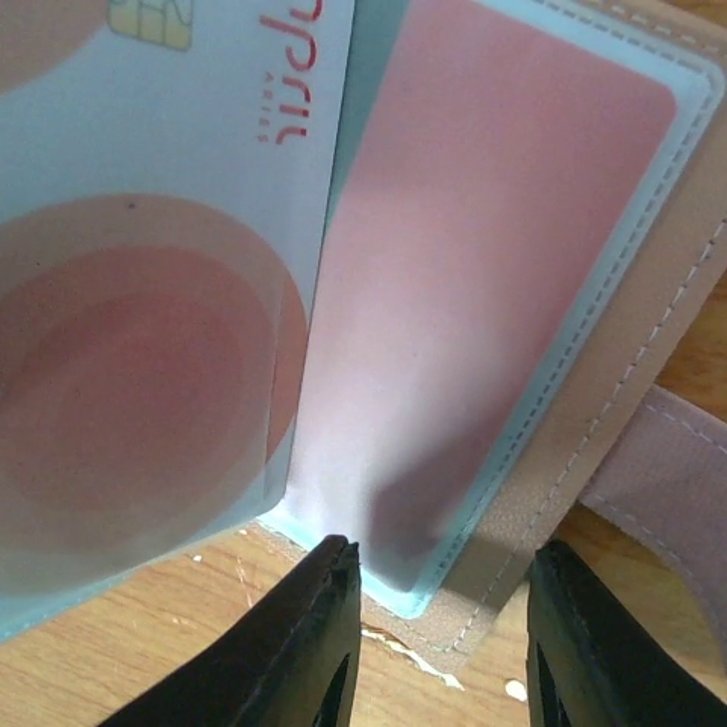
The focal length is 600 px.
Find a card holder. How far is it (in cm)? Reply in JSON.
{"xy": [565, 165], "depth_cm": 7.5}
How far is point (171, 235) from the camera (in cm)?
6.6
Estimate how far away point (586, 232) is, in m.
0.077
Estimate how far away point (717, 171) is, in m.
0.070
